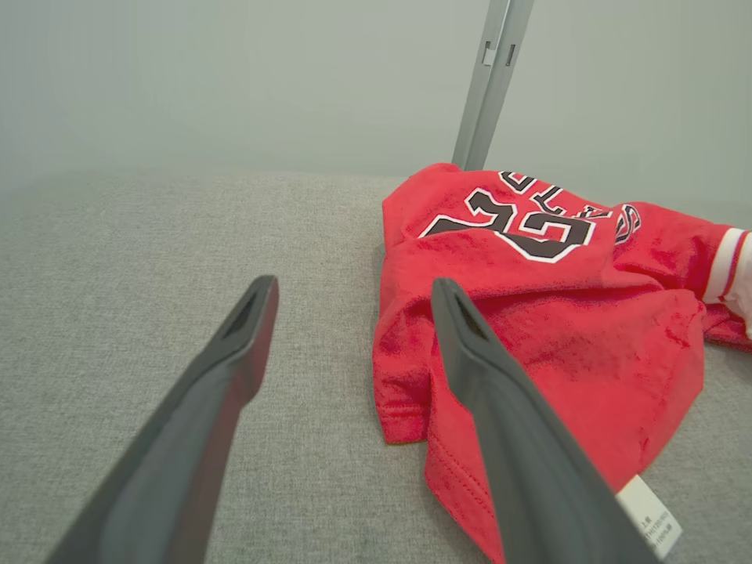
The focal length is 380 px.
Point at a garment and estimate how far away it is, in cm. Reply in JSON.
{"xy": [604, 284], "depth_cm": 21.0}
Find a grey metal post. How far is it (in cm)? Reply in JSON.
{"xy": [482, 134], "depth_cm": 74.7}
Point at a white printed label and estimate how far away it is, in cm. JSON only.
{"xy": [659, 527], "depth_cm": 17.0}
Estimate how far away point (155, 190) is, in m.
0.391
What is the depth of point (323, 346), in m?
0.235
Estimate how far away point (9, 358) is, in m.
0.215
